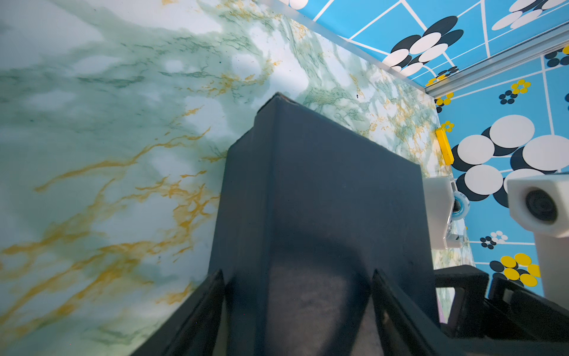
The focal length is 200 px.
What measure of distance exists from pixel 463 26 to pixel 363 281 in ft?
1.629

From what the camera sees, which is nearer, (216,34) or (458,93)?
(216,34)

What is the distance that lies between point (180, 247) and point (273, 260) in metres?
0.073

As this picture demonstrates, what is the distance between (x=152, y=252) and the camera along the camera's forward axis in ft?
0.358

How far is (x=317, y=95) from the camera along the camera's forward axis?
23.8 centimetres

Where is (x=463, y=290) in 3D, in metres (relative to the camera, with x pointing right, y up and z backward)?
(0.135, -0.092, -0.158)

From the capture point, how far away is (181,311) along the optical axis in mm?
68

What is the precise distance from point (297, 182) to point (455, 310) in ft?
0.593

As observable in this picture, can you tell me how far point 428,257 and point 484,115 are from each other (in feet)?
2.081

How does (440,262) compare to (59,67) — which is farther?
(440,262)

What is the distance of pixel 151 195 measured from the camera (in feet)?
0.373

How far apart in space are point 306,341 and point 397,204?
3.78 inches

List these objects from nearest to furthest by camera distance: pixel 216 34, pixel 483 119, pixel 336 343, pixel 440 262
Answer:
pixel 336 343
pixel 216 34
pixel 440 262
pixel 483 119

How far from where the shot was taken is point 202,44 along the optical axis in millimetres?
151

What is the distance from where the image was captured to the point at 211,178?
0.137 meters

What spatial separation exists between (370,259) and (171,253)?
4.40 inches

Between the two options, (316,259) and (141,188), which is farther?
(141,188)

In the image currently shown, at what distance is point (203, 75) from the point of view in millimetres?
148

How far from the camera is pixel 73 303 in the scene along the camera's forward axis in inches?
3.47

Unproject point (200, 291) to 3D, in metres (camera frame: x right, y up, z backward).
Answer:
(-0.037, -0.046, -0.078)

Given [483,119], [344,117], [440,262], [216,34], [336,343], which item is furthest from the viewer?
[483,119]

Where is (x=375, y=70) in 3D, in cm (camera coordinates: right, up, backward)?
(14.7, 16.2, -36.1)

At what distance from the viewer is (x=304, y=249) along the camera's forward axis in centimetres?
8.4
